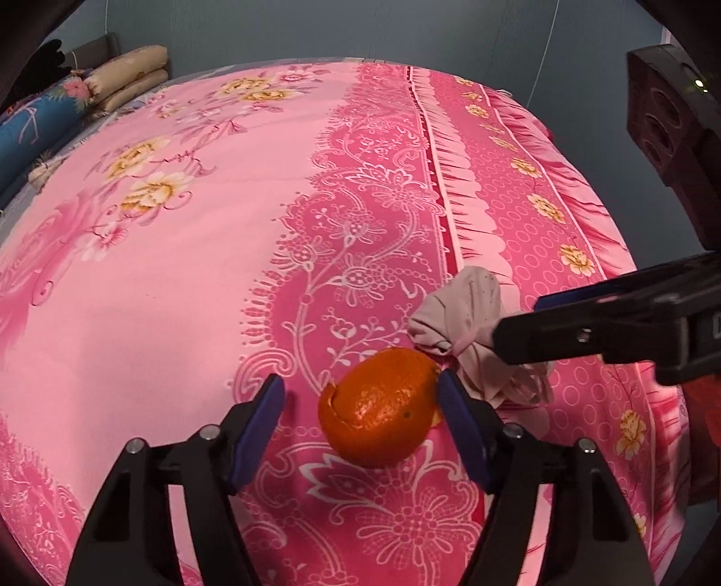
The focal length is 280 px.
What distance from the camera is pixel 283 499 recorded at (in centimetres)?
9.9

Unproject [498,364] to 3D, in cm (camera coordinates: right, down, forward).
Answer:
(6.5, 2.8, 11.9)

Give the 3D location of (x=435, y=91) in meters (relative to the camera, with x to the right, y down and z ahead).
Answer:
(0.165, -0.475, 0.461)

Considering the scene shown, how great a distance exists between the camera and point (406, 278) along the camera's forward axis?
179 mm

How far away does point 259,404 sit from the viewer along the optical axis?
89 millimetres

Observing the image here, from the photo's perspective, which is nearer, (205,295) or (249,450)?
(249,450)

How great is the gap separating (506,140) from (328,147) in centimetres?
32.3

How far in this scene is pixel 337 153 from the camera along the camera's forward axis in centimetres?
26.4

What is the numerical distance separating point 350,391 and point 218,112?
0.50m

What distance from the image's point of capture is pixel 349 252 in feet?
0.62

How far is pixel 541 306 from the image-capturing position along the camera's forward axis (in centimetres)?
13.8

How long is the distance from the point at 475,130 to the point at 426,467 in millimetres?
464

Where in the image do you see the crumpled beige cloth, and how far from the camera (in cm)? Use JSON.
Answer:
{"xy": [464, 316], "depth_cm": 13.2}

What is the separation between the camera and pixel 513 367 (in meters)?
0.12

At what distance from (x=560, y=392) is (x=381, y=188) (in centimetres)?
21.6

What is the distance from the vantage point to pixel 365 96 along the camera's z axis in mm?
377

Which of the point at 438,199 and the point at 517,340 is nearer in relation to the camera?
the point at 517,340

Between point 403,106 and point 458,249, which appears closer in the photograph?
point 458,249
